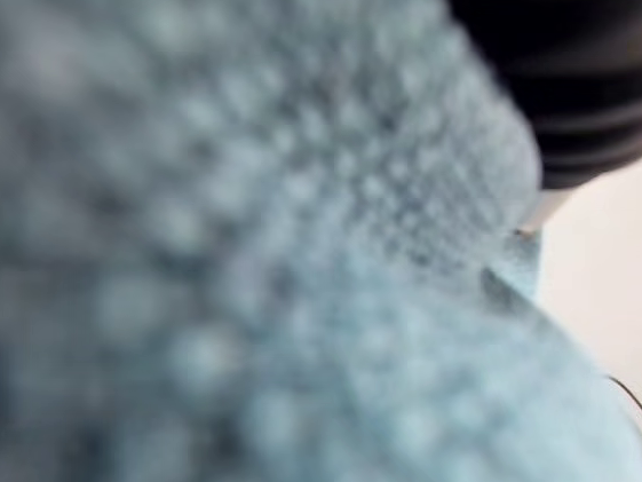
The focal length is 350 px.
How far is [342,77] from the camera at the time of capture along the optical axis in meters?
0.068

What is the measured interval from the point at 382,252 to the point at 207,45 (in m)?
0.052

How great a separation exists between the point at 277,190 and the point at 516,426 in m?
0.066

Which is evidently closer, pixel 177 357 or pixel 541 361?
pixel 177 357

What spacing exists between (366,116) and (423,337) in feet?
0.157

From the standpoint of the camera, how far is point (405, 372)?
6.3 cm

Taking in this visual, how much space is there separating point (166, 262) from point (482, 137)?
0.062m

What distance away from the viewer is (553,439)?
2.58 inches

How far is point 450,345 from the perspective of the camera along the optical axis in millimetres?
71

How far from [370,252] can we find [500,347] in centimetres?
4.0

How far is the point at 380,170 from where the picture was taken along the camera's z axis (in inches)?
3.08

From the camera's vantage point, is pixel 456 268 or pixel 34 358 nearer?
pixel 34 358

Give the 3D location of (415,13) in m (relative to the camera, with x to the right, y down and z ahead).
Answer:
(0.019, -0.045, 0.069)

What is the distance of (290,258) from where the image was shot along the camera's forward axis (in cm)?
6.5

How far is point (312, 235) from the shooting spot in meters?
0.069

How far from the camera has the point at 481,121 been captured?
6.6 cm

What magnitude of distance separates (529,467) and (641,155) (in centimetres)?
9.0

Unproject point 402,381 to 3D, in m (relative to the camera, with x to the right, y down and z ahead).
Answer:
(0.015, 0.026, 0.062)

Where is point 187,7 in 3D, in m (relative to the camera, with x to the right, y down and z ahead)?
(-0.020, -0.035, 0.055)

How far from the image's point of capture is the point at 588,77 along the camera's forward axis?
0.059m

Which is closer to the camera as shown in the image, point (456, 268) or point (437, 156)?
point (437, 156)
